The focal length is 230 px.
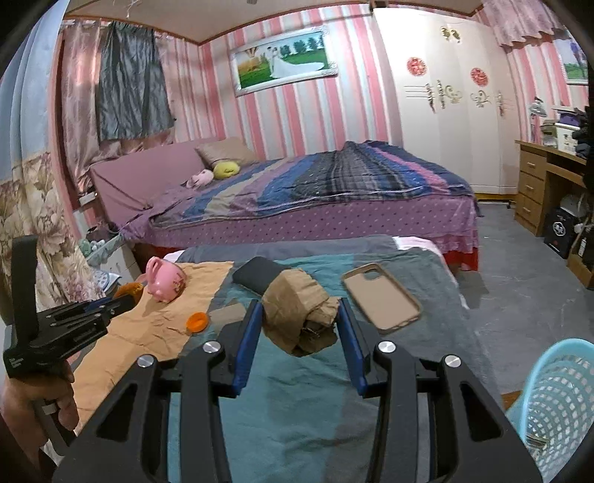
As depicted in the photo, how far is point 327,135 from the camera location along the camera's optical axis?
255.7 cm

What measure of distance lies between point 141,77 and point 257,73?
1519 millimetres

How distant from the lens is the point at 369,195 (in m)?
0.861

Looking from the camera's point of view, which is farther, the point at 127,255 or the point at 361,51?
the point at 361,51

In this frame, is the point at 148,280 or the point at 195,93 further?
the point at 195,93

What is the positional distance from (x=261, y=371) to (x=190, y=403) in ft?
0.771

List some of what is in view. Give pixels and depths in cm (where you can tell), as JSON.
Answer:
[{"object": "crumpled brown paper wad", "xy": [297, 312], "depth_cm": 11.2}, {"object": "peel", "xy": [128, 289], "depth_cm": 20.1}, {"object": "light blue mesh basket", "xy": [561, 401]}]

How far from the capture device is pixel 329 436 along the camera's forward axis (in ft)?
0.526

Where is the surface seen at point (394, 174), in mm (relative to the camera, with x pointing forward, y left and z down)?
(954, -444, -321)

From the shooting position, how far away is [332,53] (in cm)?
202.1

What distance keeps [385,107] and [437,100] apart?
30.10 inches

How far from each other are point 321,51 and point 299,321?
3.054 metres

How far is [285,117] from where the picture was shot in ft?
8.371

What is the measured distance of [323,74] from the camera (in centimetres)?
218.1

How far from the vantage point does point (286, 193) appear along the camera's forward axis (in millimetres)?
1012

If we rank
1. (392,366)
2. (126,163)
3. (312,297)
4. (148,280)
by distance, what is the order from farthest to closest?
1. (126,163)
2. (148,280)
3. (312,297)
4. (392,366)

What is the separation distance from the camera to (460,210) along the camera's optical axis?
2.477 feet

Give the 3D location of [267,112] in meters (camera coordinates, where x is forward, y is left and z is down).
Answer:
(2.553, 0.381, -1.670)
